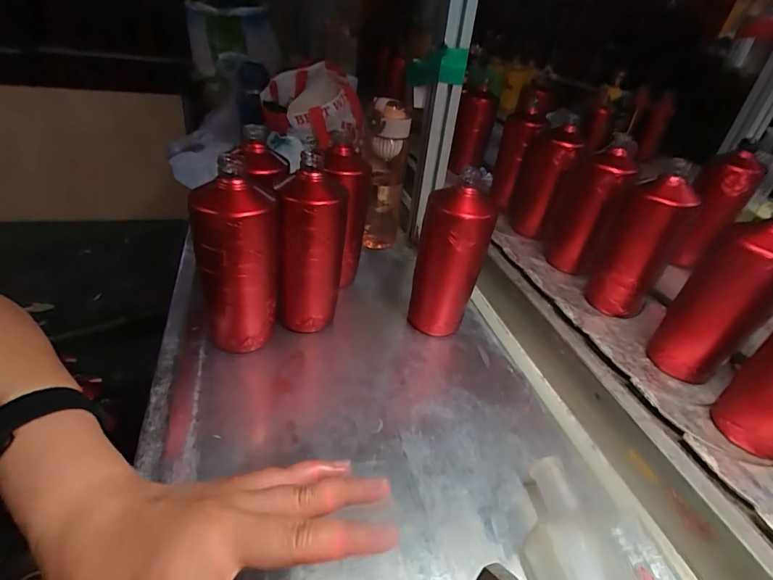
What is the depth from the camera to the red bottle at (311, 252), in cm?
49.8
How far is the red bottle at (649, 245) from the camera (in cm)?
59.0
